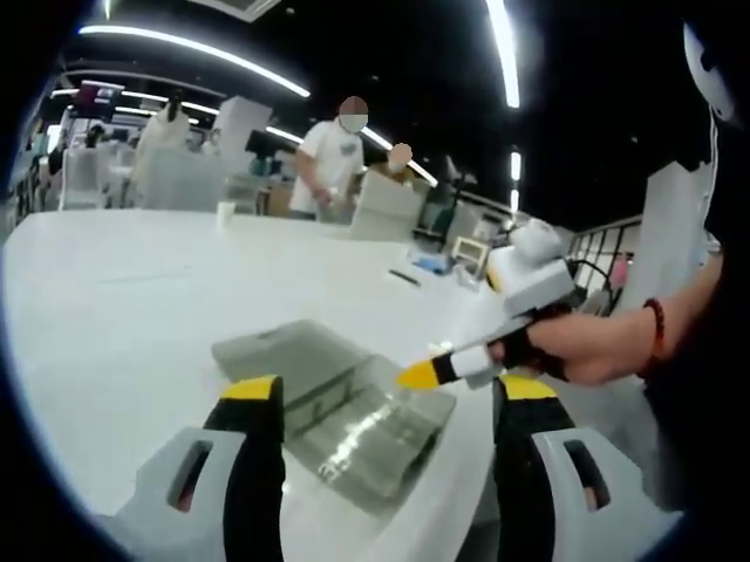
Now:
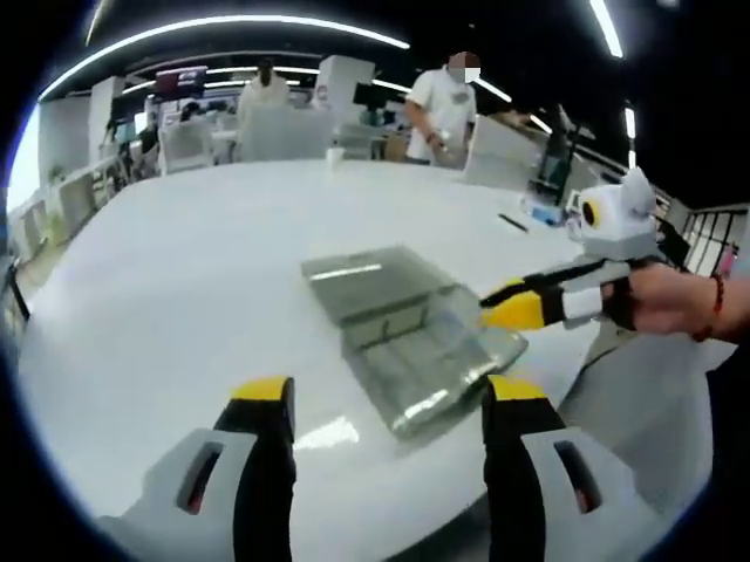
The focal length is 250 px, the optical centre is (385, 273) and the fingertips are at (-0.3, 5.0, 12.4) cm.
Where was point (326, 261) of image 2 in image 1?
[237, 343]
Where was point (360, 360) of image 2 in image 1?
[300, 444]
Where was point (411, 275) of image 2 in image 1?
[330, 352]
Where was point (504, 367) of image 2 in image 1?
[443, 425]
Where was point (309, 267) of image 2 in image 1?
[221, 350]
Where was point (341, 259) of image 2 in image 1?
[252, 339]
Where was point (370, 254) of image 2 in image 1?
[281, 333]
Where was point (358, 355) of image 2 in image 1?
[295, 440]
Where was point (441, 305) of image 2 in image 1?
[362, 377]
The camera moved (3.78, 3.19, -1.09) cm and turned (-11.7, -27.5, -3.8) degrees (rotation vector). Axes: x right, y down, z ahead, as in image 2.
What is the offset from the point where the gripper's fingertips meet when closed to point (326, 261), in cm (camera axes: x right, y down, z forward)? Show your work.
Match in image 1: (237, 343)
Lens distortion: too large to triangulate
Estimated depth ≈ 32.0 cm
Right of the camera ≈ -7.7 cm
Down from the camera ≈ -1.5 cm
From the fingertips = (right, down, depth) − fingertips = (-7.7, -1.5, 32.0) − (-0.3, 5.0, 12.4) = (-7.4, -6.5, 19.6) cm
Would closing now pinch that exact spot? no
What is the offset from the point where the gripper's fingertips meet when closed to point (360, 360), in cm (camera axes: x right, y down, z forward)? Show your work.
Match in image 1: (300, 444)
Lens distortion: too large to triangulate
Estimated depth ≈ 19.4 cm
Right of the camera ≈ -2.0 cm
Down from the camera ≈ 7.1 cm
From the fingertips = (right, down, depth) − fingertips = (-2.0, 7.1, 19.4) − (-0.3, 5.0, 12.4) = (-1.7, 2.1, 7.0) cm
Would closing now pinch that exact spot? no
